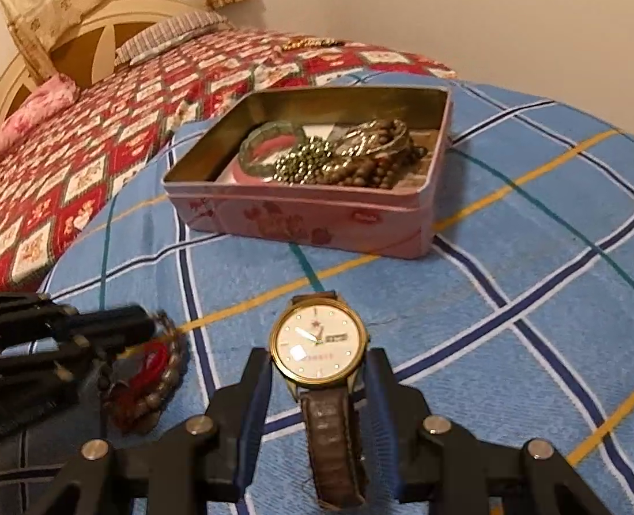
| depth of the surface at (x=99, y=432) | 16.0 centimetres. |
| closer one (the blanket seen at (x=555, y=280), the watch seen at (x=319, y=340)) | The watch. |
| farther from lens, the surface at (x=260, y=186) or the surface at (x=541, y=121) | The surface at (x=541, y=121). |
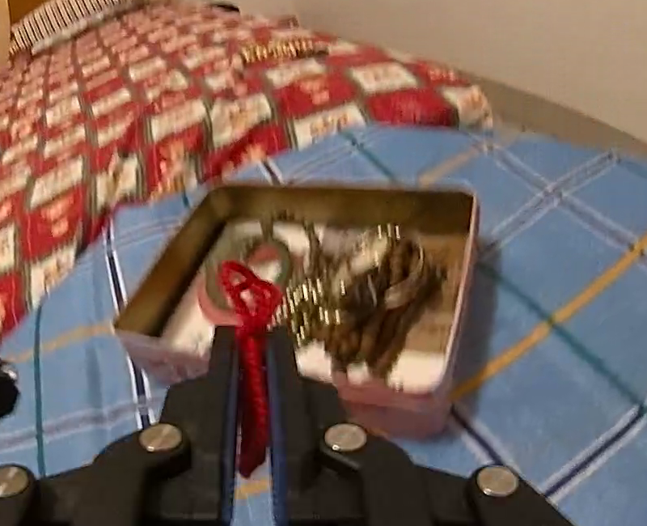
| depth of the surface at (x=569, y=406) | 22.3 centimetres. |
| closer one (the surface at (x=136, y=57), the blue plaid cloth seen at (x=624, y=311)) | The blue plaid cloth seen at (x=624, y=311). |
| farther from lens, the surface at (x=385, y=272) or the surface at (x=11, y=103) | The surface at (x=11, y=103). |
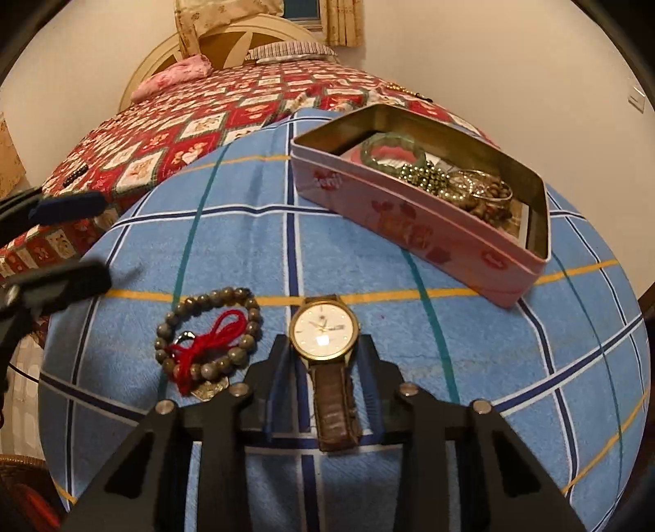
| depth of the surface at (x=273, y=115) | 32.7 centimetres. |
| closer one (the surface at (x=419, y=404), the surface at (x=356, y=342)) | The surface at (x=419, y=404). |
| farther from lens, the surface at (x=265, y=301) or the watch seen at (x=323, y=332) | The surface at (x=265, y=301). |
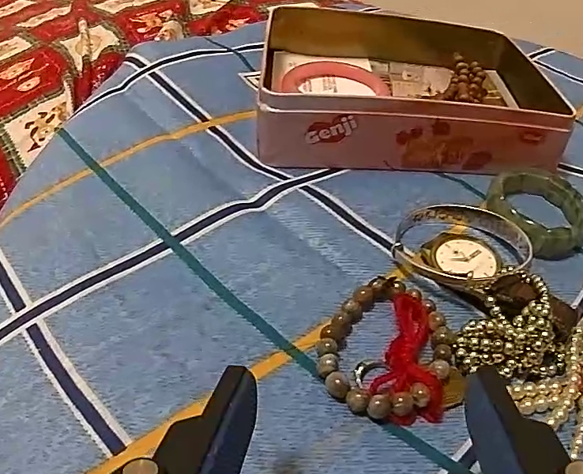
| depth of the blue plaid tablecloth seen at (x=164, y=214) | 23.7 centimetres. |
| closer one (the open pink tin seen at (x=417, y=139), the watch seen at (x=460, y=257)) | The watch. |
